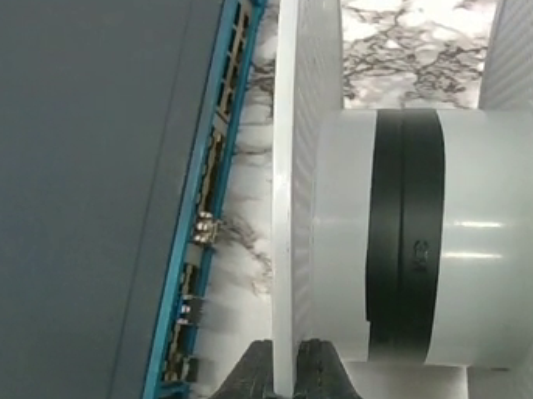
Query: Left or right of the claw is the white perforated plastic spool at (454, 236)?
Result: right
Query: Checking: how far is the white perforated plastic spool at (454, 236) from my camera right now (millimeters)? A rough figure will do. Say it as you would aloud.
Result: one hundred sixty-four millimetres
